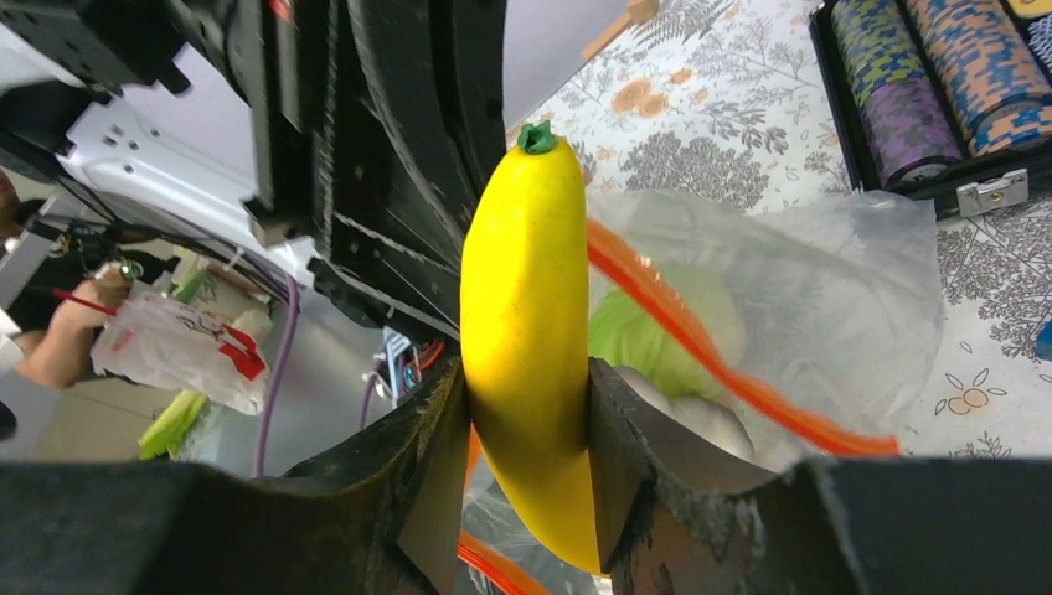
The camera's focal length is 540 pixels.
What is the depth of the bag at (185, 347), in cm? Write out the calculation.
True span ~ 10.2 cm
Edge pixels: (174, 389), (196, 309)
Span in the image = sqrt((196 - 174)**2 + (389 - 309)**2) = 83 px
Distance from the camera = focal length * true span / span in the image = 540 * 10.2 / 83 = 66.4 cm
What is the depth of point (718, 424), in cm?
28.5
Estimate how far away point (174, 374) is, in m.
0.650
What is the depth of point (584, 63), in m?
0.660
